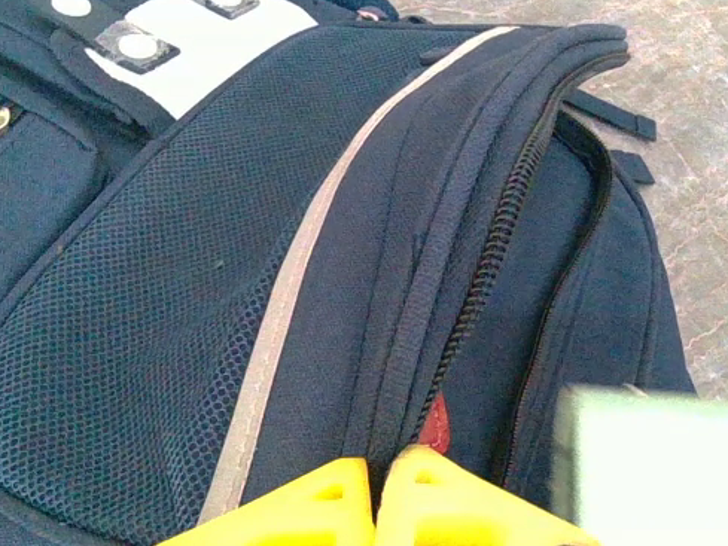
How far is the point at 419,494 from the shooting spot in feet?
0.248

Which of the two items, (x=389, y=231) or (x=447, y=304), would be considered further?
(x=389, y=231)

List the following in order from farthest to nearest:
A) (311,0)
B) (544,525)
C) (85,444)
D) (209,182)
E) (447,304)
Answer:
(311,0)
(209,182)
(85,444)
(447,304)
(544,525)

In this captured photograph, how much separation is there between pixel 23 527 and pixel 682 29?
59.7 centimetres

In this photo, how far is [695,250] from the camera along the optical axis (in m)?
0.390

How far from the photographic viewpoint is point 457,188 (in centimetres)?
10.1

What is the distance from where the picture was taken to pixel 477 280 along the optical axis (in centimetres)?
10.0

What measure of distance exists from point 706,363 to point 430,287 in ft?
1.067

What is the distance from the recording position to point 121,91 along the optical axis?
0.219 m

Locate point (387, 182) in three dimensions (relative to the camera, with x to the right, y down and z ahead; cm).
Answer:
(0.5, -2.0, 12.7)

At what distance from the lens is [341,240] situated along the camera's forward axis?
125 mm

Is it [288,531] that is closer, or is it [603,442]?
[288,531]

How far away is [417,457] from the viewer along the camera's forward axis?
86mm

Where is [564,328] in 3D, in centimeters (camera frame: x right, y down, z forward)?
(7.7, 2.1, 22.1)

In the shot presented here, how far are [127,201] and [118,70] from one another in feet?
0.278

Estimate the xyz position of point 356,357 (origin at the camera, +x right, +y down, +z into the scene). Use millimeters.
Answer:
(-1, 16, 111)

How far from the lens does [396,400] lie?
9.0cm

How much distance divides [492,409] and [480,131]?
0.119m

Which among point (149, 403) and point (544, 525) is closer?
point (544, 525)

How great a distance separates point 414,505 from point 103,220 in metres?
0.129

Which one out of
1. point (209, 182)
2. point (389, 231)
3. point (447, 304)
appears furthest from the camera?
point (209, 182)

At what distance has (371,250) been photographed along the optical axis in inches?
4.71

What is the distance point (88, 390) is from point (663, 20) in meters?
0.563
